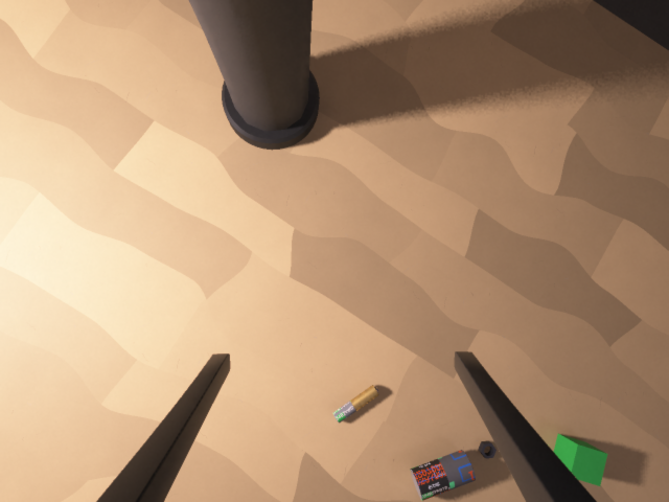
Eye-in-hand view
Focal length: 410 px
What distance separates the nut at (490, 452) from the camera? Reply in plain English.
In camera coordinates, the nut at (490, 452) has a depth of 0.383 m.
Could you estimate how far point (366, 458) is from the camera? Reply in plain English.
The camera depth at point (366, 458) is 0.376 m.
Tell me how far into the scene point (266, 302) sits, measured from the camera. Reply in plain English.
From the viewpoint of this photo, point (266, 302) is 0.382 m away.
Determine the distance from the battery at (442, 475) to the block at (581, 459). Reply in plain English.
The straight-line distance between the battery at (442, 475) and the block at (581, 459) is 0.124 m.
Measure the straight-line distance from point (351, 71) to the nut at (490, 452). Reply in plain English.
distance from point (351, 71) to the nut at (490, 452) is roughly 0.385 m
how far away is the block at (581, 459) from the camera in this shot
Reply in plain English.
The camera sees the block at (581, 459) at a depth of 0.363 m.
Between point (279, 77) and point (38, 58), which is at greater depth? Reply in plain English.
Checking point (279, 77) against point (38, 58), the farther from the camera turns out to be point (38, 58).
